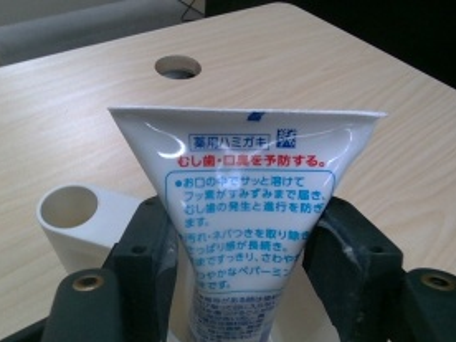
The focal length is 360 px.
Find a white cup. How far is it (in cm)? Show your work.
Pixel: (85, 212)
Edges: (59, 257), (98, 187)
Apparent span = √((98 - 59)² + (257 - 187)²) = 80 px
Actual span ≈ 2.9 cm
Depth = focal length × actual span / apparent span = 360 × 2.9 / 80 = 13.1 cm
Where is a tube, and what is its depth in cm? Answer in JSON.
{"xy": [245, 167], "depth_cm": 8.3}
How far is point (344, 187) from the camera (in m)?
0.284
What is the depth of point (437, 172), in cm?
30.6
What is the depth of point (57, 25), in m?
1.570
